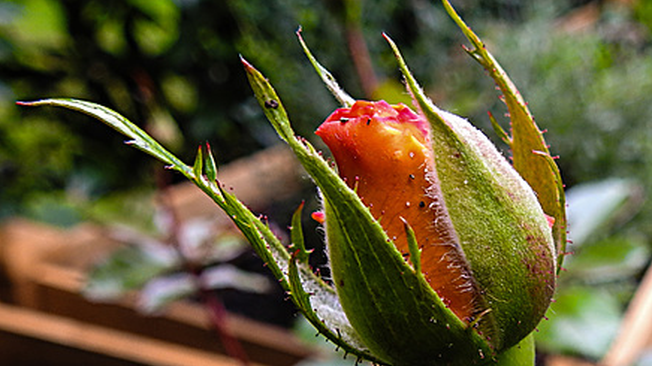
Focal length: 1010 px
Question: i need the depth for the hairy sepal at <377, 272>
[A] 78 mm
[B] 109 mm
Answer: [B]

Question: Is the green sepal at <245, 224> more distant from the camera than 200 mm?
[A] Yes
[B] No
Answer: [B]

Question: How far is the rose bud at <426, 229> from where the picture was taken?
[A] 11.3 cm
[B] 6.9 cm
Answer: [A]

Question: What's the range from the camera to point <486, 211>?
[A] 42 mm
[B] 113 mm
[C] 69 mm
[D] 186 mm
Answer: [B]

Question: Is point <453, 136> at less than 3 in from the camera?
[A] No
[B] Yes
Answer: [A]

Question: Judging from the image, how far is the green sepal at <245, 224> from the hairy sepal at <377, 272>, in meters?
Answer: 0.015 m

